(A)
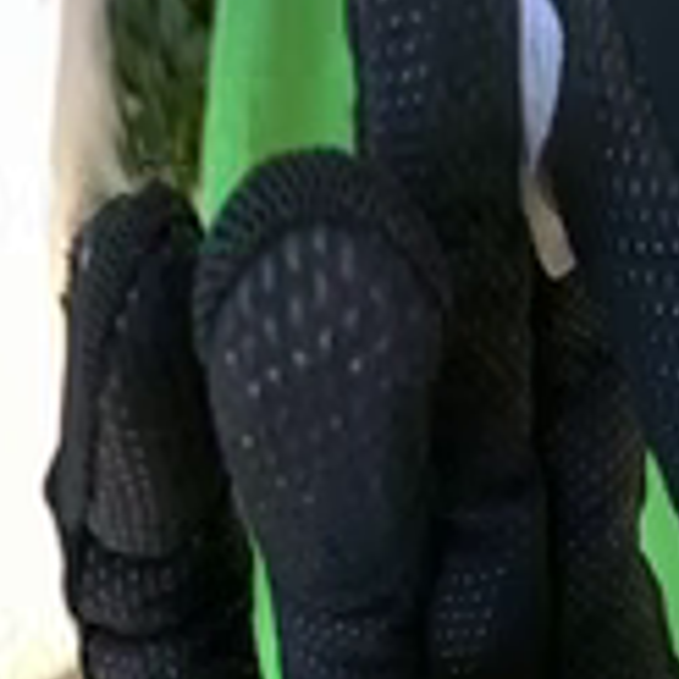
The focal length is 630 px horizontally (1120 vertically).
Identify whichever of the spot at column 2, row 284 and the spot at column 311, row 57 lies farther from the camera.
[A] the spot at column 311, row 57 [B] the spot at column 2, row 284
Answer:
[B] the spot at column 2, row 284
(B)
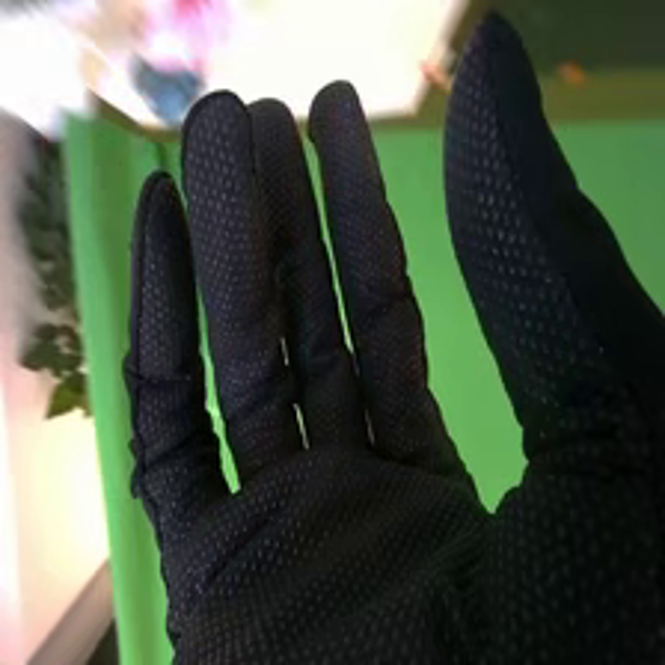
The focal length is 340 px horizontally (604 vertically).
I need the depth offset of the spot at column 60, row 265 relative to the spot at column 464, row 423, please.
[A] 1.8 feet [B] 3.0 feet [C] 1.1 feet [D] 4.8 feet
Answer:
[D] 4.8 feet
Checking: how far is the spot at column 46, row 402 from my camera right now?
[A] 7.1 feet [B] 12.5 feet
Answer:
[A] 7.1 feet
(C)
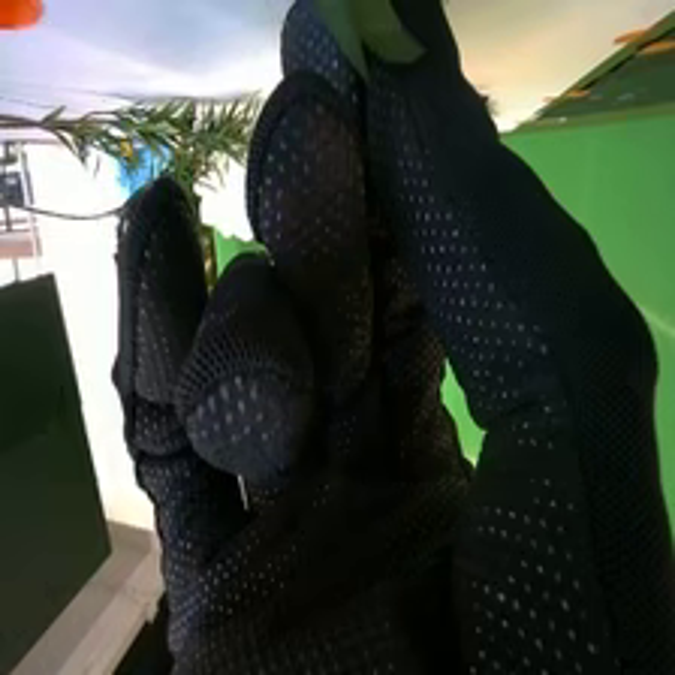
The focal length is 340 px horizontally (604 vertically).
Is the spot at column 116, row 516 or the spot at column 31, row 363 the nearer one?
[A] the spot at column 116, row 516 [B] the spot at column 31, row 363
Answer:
[B] the spot at column 31, row 363
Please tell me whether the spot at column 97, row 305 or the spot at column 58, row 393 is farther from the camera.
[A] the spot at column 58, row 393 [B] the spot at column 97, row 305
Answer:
[B] the spot at column 97, row 305
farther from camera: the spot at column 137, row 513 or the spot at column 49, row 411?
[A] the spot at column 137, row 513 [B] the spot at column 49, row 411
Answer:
[A] the spot at column 137, row 513
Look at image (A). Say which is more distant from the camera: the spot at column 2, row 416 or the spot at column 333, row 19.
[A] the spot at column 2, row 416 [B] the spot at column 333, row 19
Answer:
[A] the spot at column 2, row 416
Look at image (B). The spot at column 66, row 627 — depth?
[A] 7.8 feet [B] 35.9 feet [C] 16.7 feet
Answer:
[A] 7.8 feet
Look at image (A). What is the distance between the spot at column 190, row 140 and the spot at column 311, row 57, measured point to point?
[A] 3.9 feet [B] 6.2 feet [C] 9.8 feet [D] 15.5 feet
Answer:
[B] 6.2 feet
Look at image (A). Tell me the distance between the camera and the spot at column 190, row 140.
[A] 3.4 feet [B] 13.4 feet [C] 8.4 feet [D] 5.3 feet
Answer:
[C] 8.4 feet
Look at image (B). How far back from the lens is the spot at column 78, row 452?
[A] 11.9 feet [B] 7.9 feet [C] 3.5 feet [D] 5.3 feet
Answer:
[B] 7.9 feet
